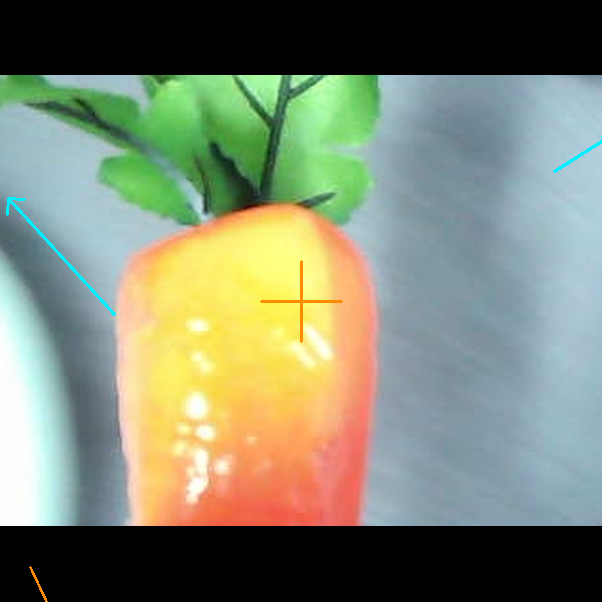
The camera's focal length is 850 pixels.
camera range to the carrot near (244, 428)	0.104 m
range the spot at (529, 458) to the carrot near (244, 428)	0.111 m
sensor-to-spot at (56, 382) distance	0.216 m
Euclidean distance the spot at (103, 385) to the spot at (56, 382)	0.013 m
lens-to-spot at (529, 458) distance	0.195 m
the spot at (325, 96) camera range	0.122 m
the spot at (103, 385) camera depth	0.215 m
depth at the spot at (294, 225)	0.110 m
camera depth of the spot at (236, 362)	0.104 m
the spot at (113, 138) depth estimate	0.119 m
